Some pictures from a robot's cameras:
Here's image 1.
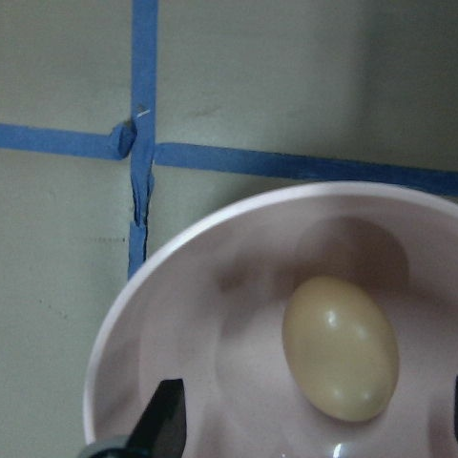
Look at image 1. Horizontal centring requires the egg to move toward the left.
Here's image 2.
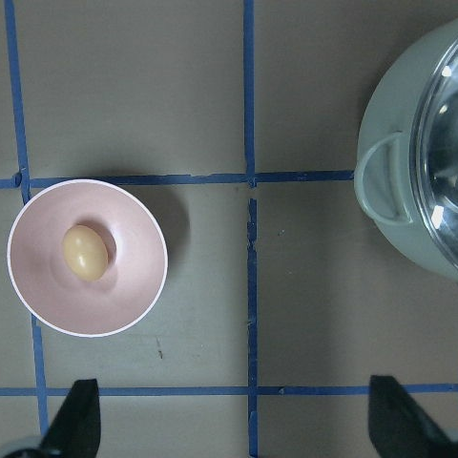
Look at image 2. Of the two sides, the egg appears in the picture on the left.
